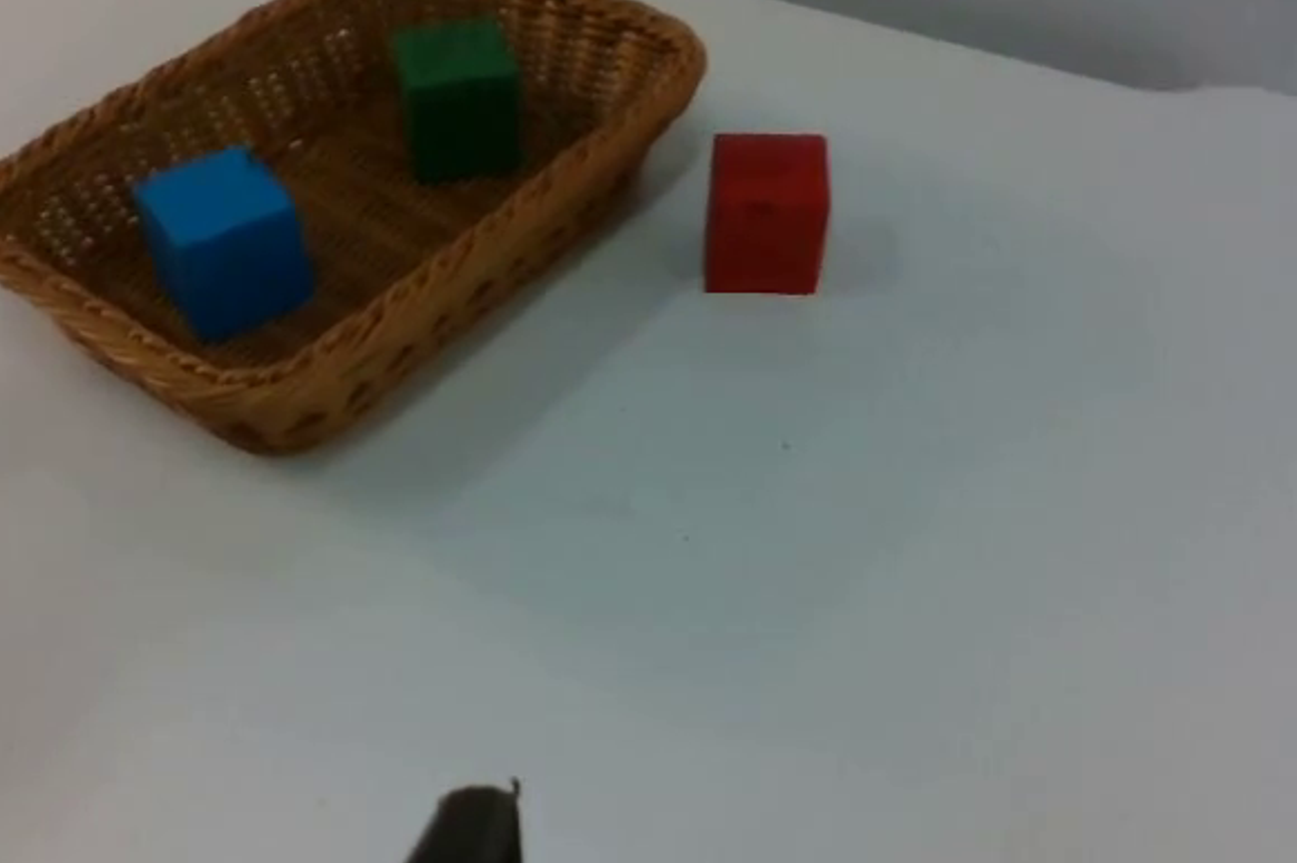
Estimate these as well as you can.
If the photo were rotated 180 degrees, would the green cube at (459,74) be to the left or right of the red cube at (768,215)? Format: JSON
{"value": "right"}
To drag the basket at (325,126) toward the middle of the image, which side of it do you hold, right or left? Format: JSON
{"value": "right"}
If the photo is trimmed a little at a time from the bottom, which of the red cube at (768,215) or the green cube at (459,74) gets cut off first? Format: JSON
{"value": "the red cube"}
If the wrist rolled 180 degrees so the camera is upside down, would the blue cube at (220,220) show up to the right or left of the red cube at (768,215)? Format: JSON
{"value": "right"}
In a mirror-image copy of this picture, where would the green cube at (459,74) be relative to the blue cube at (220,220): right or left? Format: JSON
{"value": "left"}
